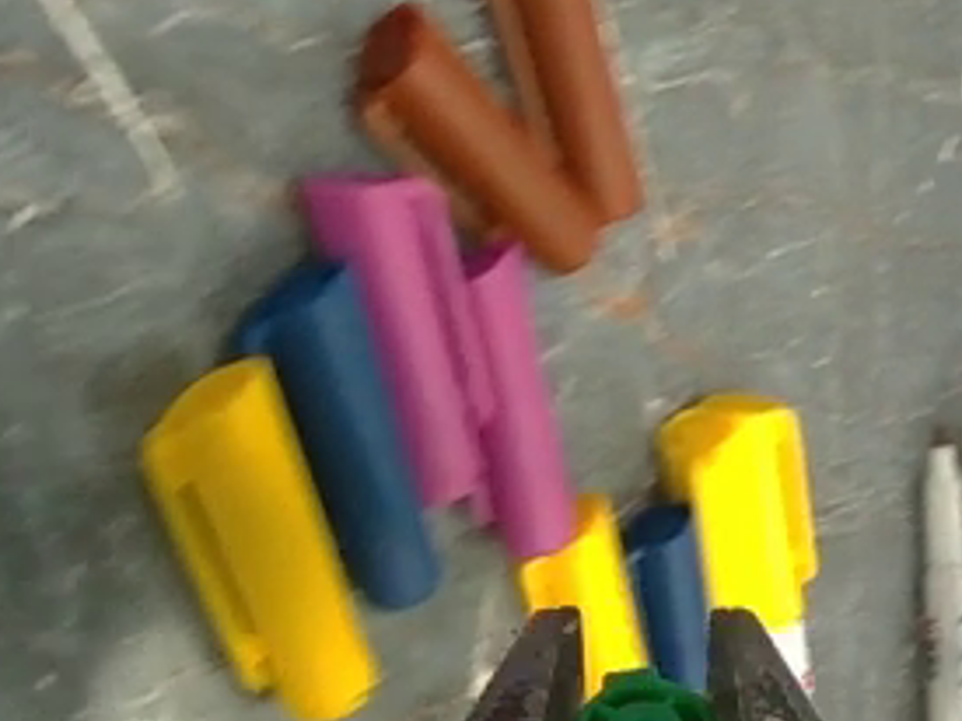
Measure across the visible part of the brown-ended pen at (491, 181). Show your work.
Real size ≈ 4.0 cm
Endpoints: (365, 36), (569, 271)
Apparent size = √((569 − 365)² + (271 − 36)²) = 311 px
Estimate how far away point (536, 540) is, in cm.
18.2
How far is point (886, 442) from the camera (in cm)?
28.0
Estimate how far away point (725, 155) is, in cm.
22.4
